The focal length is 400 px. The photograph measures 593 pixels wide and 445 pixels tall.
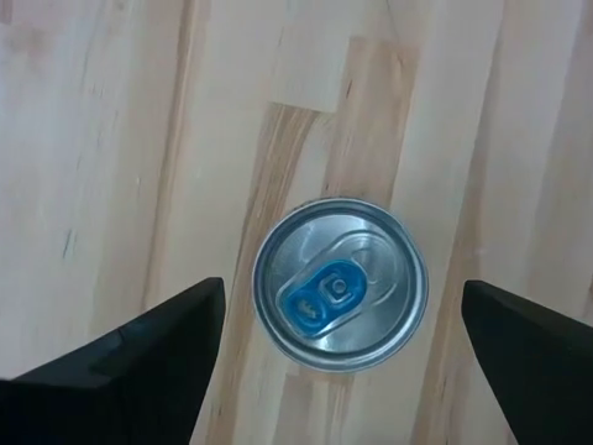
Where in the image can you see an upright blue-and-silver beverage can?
[339,284]

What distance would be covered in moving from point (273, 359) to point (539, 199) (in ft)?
0.632

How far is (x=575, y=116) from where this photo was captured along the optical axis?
23.7cm

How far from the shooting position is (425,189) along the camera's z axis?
0.797 ft

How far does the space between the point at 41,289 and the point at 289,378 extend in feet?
0.547

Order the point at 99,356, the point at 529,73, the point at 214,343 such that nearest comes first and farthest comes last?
the point at 99,356
the point at 214,343
the point at 529,73

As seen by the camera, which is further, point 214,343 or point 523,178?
point 523,178

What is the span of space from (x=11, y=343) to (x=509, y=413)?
28.9cm

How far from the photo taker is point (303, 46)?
0.241 metres

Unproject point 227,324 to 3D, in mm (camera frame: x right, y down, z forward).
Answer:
(-43, 64, 253)

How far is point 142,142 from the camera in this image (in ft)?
0.813

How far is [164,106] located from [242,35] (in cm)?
6.4

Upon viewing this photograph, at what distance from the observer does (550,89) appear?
0.236 m

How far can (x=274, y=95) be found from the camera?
0.797 feet

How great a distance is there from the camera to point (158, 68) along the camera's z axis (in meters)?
0.245

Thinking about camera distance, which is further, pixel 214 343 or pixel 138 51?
pixel 138 51

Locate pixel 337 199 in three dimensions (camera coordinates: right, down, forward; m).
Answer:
(0.025, -0.013, 0.237)

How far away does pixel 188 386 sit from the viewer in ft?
0.272
